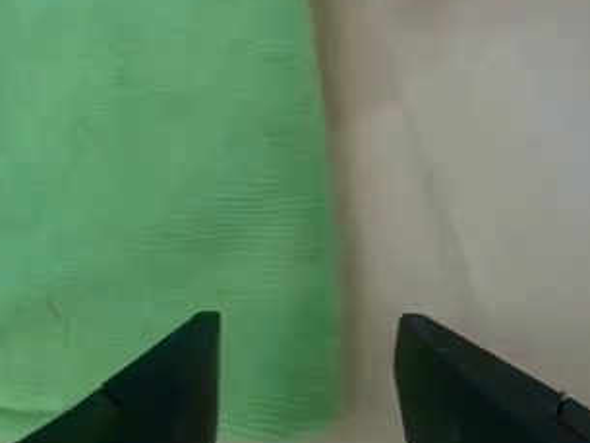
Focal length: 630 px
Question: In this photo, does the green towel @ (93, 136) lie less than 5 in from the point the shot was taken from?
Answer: Nope.

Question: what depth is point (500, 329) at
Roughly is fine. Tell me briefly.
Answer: Around 5 in.

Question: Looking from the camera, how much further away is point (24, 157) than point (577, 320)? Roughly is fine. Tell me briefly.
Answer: About 2 in further away.

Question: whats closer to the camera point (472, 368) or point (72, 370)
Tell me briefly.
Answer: Should be point (472, 368).

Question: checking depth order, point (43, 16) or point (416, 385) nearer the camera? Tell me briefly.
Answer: point (416, 385)

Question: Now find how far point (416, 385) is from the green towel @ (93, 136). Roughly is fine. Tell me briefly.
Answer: approx 5 in

